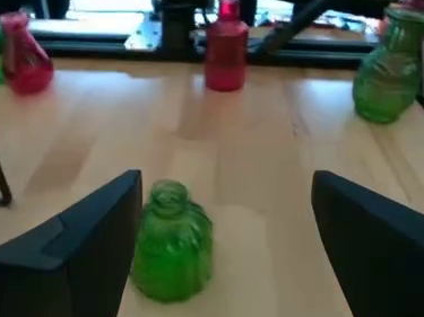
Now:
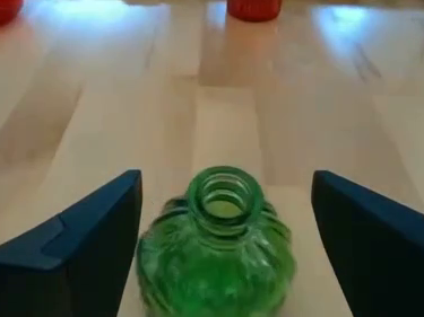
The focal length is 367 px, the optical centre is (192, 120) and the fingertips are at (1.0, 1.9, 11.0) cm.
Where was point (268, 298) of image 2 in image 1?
[194, 258]
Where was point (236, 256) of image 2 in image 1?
[173, 229]
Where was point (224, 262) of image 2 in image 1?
[166, 232]
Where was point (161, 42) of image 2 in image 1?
[154, 106]
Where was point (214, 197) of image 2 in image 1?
[163, 196]
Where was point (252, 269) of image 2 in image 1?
[183, 237]
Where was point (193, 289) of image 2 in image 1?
[150, 248]
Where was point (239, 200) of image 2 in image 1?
[176, 199]
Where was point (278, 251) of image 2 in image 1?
[203, 233]
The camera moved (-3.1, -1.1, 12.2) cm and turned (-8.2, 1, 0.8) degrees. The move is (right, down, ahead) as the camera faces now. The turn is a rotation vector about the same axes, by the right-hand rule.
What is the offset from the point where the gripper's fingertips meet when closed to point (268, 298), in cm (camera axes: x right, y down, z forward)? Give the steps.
In image 1: (194, 258)
Lens distortion: small
With the camera's turn undone = (194, 258) rotated by (8.2, -1, -0.8) degrees = (189, 201)
Parallax in y = 201 - 298 = -97 px
Pixels from centre = 201 - 120 = 81 px
Depth = (focal length · move down - pixels from centre · move ahead) / parallax = (367 · (-1.1) - 81 · 12.2) / (-97) = (-403.7 - 988.2) / (-97) = -1391.9 / (-97) = 14.3 cm
Right of the camera = (x - centre x) · depth / focal length = (268 - 192) · 14.3 / 367 = 3.0 cm
Down from the camera = (y - centre y) · depth / focal length = (298 - 120) · 14.3 / 367 = 6.9 cm
From the fingertips = (right, down, depth) - fingertips = (3.0, 6.9, 14.3) - (1.0, 1.9, 11.0) = (2.0, 5.0, 3.3) cm
Between the fingers? no
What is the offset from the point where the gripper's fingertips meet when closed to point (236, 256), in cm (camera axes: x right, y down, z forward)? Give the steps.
In image 1: (173, 229)
Lens distortion: small
With the camera's turn undone = (173, 229) rotated by (8.2, -1, -0.8) degrees = (168, 174)
Parallax in y = 174 - 256 = -82 px
Pixels from centre = 174 - 120 = 54 px
Depth = (focal length · move down - pixels from centre · move ahead) / parallax = (367 · (-1.1) - 54 · 12.2) / (-82) = (-403.7 - 658.8) / (-82) = -1062.5 / (-82) = 13.0 cm
Right of the camera = (x - centre x) · depth / focal length = (236 - 192) · 13.0 / 367 = 1.6 cm
Down from the camera = (y - centre y) · depth / focal length = (256 - 120) · 13.0 / 367 = 4.8 cm
From the fingertips = (right, down, depth) - fingertips = (1.6, 4.8, 13.0) - (1.0, 1.9, 11.0) = (0.6, 2.9, 2.0) cm
Between the fingers? no
